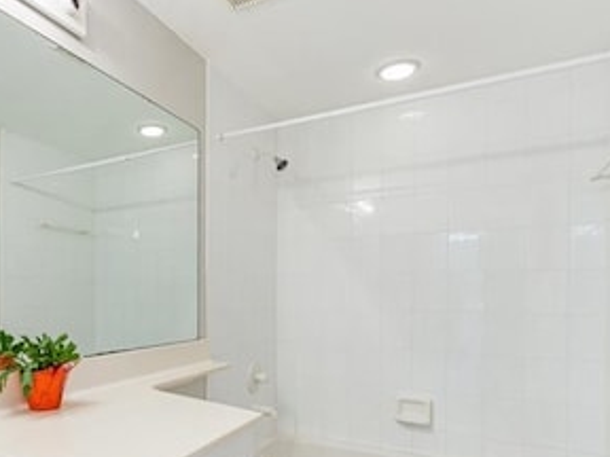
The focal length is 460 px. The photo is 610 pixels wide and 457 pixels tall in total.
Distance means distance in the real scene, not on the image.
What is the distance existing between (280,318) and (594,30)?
1.75m

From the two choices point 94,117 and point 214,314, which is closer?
point 94,117

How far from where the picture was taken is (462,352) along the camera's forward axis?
244cm

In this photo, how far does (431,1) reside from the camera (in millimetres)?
1905

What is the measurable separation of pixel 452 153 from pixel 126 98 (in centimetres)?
164

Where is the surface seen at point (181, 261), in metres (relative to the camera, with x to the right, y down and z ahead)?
(-0.52, 0.14, 1.80)

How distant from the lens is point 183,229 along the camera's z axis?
182cm

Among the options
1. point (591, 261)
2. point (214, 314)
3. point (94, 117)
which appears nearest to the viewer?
point (94, 117)

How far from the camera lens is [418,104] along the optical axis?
264cm

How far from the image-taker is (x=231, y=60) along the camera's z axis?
6.88ft

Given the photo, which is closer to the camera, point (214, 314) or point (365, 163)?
point (214, 314)

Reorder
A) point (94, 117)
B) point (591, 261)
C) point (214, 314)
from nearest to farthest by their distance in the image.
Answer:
point (94, 117), point (214, 314), point (591, 261)

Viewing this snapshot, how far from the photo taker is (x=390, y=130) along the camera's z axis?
268 centimetres

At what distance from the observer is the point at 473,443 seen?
235 centimetres

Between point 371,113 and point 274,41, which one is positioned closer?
point 274,41

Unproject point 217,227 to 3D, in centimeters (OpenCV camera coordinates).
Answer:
(-42, 0, 205)

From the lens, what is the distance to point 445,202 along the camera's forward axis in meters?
2.56

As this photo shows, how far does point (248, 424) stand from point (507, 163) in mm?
1900

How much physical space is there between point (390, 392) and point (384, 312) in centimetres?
41

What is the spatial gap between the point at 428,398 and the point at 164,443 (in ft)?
6.00

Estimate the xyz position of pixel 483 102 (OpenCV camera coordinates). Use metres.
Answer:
(0.75, -0.55, 2.59)

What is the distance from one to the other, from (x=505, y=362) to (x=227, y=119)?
171 cm

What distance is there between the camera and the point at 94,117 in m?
1.42
